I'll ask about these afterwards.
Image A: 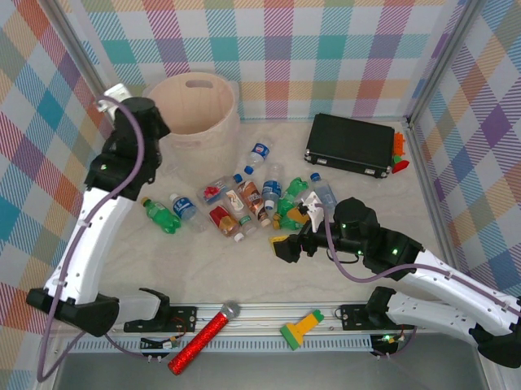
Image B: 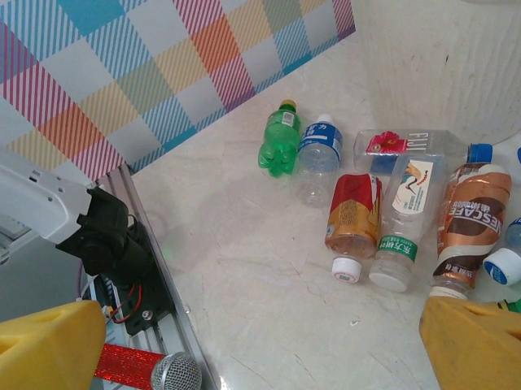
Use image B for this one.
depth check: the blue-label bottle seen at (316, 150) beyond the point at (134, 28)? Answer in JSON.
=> {"value": false}
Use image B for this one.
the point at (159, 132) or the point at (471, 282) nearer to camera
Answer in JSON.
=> {"value": "point at (471, 282)"}
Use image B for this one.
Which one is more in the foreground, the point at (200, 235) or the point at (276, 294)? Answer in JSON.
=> {"value": "point at (276, 294)"}
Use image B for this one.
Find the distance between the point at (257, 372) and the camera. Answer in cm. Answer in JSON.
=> {"value_cm": 34.6}
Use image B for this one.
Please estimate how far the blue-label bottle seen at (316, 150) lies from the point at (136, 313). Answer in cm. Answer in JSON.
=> {"value_cm": 34.2}
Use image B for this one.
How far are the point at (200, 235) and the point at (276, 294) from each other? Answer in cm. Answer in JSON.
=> {"value_cm": 16.6}
